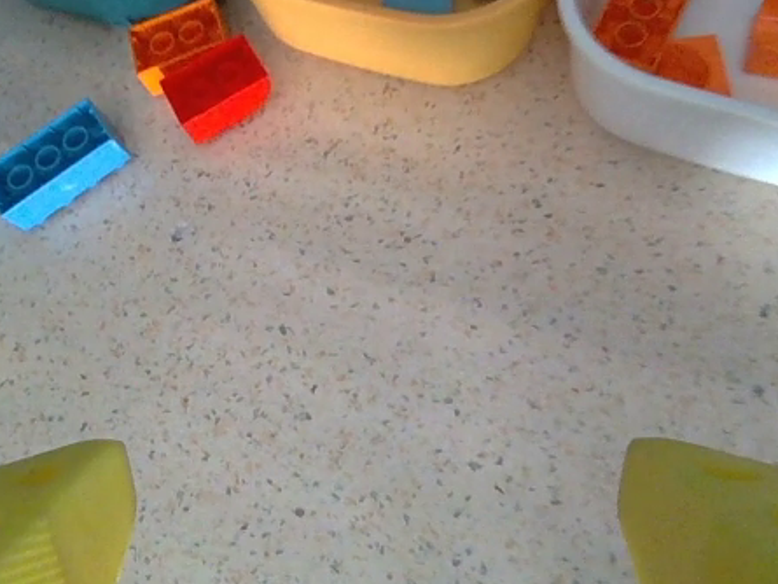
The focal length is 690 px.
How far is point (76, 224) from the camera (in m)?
0.338
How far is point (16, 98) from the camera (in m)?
0.377
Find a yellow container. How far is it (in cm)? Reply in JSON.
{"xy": [416, 21], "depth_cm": 26.7}
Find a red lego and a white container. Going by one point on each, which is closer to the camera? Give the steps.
Red lego: pixel (215, 86), depth: about 32.7 cm
White container: pixel (747, 133), depth: about 24.1 cm
Comparison: 24.1 < 32.7
Closer to the camera: white container
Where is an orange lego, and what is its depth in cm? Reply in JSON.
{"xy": [177, 32], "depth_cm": 35.6}
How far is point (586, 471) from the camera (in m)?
0.256
